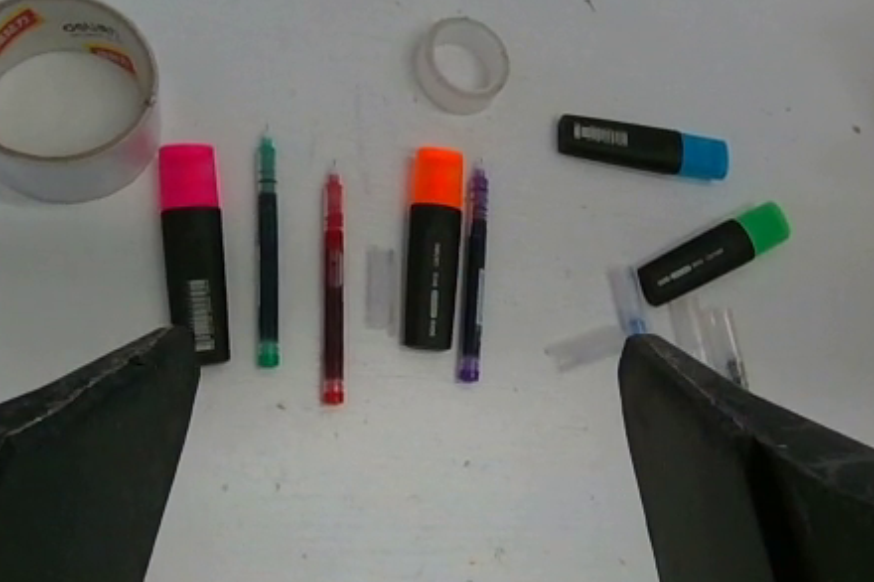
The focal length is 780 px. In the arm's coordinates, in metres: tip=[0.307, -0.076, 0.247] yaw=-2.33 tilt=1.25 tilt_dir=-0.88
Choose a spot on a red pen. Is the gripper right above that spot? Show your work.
Red pen: pixel (334, 215)
Spot straight below the gripper: (261, 460)
Error right in the picture: about 0.026 m
Error up in the picture: about 0.118 m
Picture right, in the arm's axes = (cos(yaw), sin(yaw)) = (cos(-2.33), sin(-2.33)) = (-0.688, -0.725)
Picture up, in the arm's axes = (-sin(yaw), cos(yaw)) = (0.725, -0.688)
Move = error right * picture right + error up * picture up = 0.026 * (-0.688, -0.725) + 0.118 * (0.725, -0.688) = (0.068, -0.100) m
Target = tip + move = (0.307, -0.076) + (0.068, -0.100) = (0.375, -0.176) m
Length of the move = sqrt(0.068^2 + (-0.100)^2) = 0.121 m
Lined up (within 0.02 m)? 0.121 >= 0.02, so no
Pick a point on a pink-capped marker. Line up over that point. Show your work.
Pink-capped marker: pixel (189, 165)
Spot straight below the gripper: (261, 460)
Error right in the picture: about -0.045 m
Error up in the picture: about 0.131 m
Picture right, in the arm's axes = (cos(yaw), sin(yaw)) = (cos(-2.33), sin(-2.33)) = (-0.688, -0.725)
Picture up, in the arm's axes = (-sin(yaw), cos(yaw)) = (0.725, -0.688)
Move = error right * picture right + error up * picture up = -0.045 * (-0.688, -0.725) + 0.131 * (0.725, -0.688) = (0.126, -0.058) m
Target = tip + move = (0.307, -0.076) + (0.126, -0.058) = (0.433, -0.134) m
Length of the move = sqrt(0.126^2 + (-0.058)^2) = 0.139 m
Lined up already (within 0.02 m)? 0.139 >= 0.02, so no
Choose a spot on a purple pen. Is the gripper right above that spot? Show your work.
Purple pen: pixel (475, 249)
Spot straight below the gripper: (261, 460)
Error right in the picture: about 0.100 m
Error up in the picture: about 0.109 m
Picture right, in the arm's axes = (cos(yaw), sin(yaw)) = (cos(-2.33), sin(-2.33)) = (-0.688, -0.725)
Picture up, in the arm's axes = (-sin(yaw), cos(yaw)) = (0.725, -0.688)
Move = error right * picture right + error up * picture up = 0.100 * (-0.688, -0.725) + 0.109 * (0.725, -0.688) = (0.010, -0.147) m
Target = tip + move = (0.307, -0.076) + (0.010, -0.147) = (0.317, -0.223) m
Length of the move = sqrt(0.010^2 + (-0.147)^2) = 0.147 m
Lined up (within 0.02 m)? 0.147 >= 0.02, so no
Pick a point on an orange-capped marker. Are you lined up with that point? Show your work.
Orange-capped marker: pixel (436, 213)
Spot straight below the gripper: (261, 460)
Error right in the picture: about 0.076 m
Error up in the picture: about 0.122 m
Picture right, in the arm's axes = (cos(yaw), sin(yaw)) = (cos(-2.33), sin(-2.33)) = (-0.688, -0.725)
Picture up, in the arm's axes = (-sin(yaw), cos(yaw)) = (0.725, -0.688)
Move = error right * picture right + error up * picture up = 0.076 * (-0.688, -0.725) + 0.122 * (0.725, -0.688) = (0.036, -0.139) m
Target = tip + move = (0.307, -0.076) + (0.036, -0.139) = (0.343, -0.215) m
Length of the move = sqrt(0.036^2 + (-0.139)^2) = 0.144 m
Lined up (within 0.02 m)? 0.144 >= 0.02, so no
